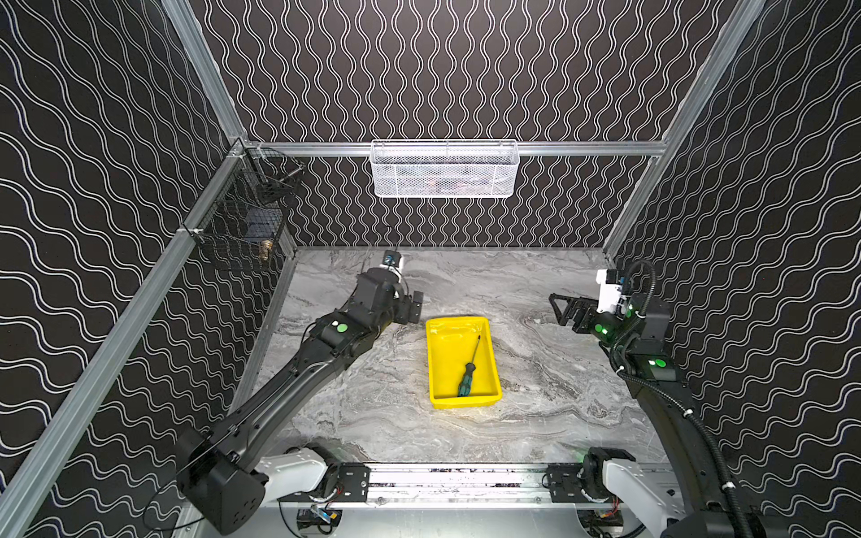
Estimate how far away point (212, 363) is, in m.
0.828
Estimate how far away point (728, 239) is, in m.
0.746
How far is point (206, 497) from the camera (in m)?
0.392
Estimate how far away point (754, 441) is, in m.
0.693
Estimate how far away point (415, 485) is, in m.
0.773
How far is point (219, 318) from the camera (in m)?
0.863
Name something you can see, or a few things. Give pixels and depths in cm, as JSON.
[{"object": "brass item in wire basket", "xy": [264, 249], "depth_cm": 83.6}, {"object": "aluminium corner frame post", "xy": [656, 167], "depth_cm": 97.6}, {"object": "aluminium back crossbar", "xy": [250, 147], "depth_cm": 92.9}, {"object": "aluminium left frame rail", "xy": [99, 359], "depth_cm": 53.0}]
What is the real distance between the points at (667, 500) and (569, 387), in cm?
39.6
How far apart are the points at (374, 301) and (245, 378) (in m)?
0.667
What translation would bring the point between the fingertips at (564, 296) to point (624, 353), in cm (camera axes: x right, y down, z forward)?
3.0, 9.3, -18.9
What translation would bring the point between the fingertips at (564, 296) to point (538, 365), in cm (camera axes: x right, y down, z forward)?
-0.5, 20.1, 17.1
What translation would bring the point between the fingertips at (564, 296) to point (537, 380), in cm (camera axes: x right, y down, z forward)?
-1.9, 23.5, 14.2
